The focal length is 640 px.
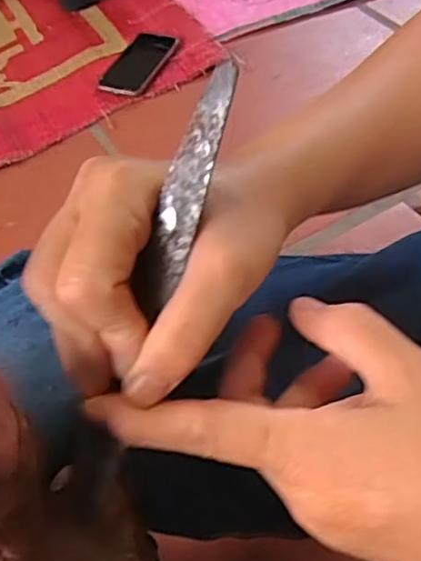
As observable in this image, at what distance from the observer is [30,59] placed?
993mm

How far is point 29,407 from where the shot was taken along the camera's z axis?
28.9cm

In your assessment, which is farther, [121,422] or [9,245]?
[9,245]

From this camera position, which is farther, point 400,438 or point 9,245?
point 9,245

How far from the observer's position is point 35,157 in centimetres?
85.6

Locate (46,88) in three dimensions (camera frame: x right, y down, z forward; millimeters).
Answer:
(-252, -296, 953)

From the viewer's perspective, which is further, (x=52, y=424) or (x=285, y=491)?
(x=52, y=424)

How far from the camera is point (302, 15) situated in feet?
3.33

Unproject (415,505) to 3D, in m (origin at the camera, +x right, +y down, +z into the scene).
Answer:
(0.064, 0.069, 0.212)

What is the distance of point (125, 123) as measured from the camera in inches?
35.28

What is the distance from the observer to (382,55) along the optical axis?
331mm

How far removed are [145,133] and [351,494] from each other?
0.76m

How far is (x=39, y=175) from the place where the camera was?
84.7cm

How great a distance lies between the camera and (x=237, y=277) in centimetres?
21.9

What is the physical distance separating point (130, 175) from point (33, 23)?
3.156 feet

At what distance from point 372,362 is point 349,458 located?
0.04 meters

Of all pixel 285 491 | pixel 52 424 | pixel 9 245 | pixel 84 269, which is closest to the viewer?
pixel 84 269

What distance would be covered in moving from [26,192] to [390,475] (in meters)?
0.71

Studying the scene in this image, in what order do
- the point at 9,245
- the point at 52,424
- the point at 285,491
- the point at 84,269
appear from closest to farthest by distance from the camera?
1. the point at 84,269
2. the point at 285,491
3. the point at 52,424
4. the point at 9,245

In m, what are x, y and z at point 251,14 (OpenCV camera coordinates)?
(0.067, -0.444, 1.023)

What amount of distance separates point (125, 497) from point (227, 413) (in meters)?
0.08

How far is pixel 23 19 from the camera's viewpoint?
1.06 m

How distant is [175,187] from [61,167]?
26.57 inches
